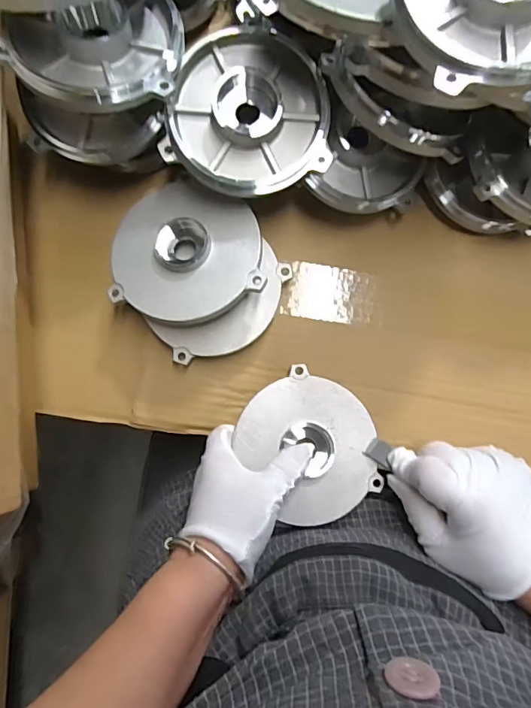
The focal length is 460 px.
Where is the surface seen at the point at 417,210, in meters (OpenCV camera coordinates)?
(0.129, -0.121, 0.386)

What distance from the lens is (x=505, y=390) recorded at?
372 mm

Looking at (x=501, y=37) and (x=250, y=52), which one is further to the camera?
(x=250, y=52)

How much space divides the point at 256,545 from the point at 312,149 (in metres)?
0.271

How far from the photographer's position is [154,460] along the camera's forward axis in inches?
19.47

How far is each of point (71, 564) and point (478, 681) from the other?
109.6 centimetres

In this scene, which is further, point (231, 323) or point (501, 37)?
point (231, 323)

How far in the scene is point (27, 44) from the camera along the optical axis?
0.956 ft

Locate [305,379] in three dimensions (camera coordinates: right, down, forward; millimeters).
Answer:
(32, 21, 362)

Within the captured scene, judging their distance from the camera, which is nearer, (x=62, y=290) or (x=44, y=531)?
(x=62, y=290)

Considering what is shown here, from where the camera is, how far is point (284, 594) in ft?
0.919

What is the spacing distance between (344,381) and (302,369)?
3.8 centimetres

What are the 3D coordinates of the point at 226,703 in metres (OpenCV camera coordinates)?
(-0.018, 0.159, 0.207)

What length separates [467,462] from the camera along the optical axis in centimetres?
30.8

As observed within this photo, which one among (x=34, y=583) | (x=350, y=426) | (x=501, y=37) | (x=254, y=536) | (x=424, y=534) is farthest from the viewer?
(x=34, y=583)

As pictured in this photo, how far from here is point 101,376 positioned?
378 millimetres

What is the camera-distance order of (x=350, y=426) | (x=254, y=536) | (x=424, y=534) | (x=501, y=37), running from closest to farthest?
(x=501, y=37) → (x=254, y=536) → (x=424, y=534) → (x=350, y=426)

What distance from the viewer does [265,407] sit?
35.7 centimetres

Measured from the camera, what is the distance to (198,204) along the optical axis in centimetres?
34.8

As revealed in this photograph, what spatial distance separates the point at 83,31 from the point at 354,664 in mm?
399

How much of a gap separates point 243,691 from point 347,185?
1.061 feet

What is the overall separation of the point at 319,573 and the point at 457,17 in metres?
0.321

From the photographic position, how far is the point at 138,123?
0.331 meters
